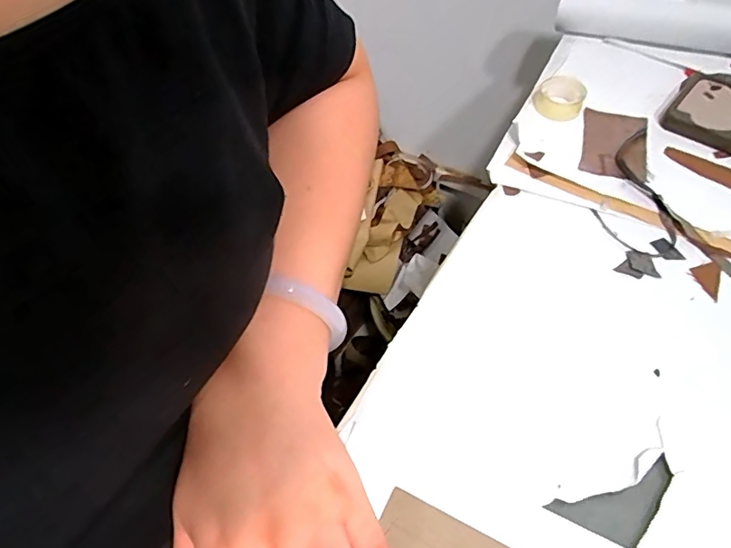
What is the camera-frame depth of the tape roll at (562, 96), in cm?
45.8
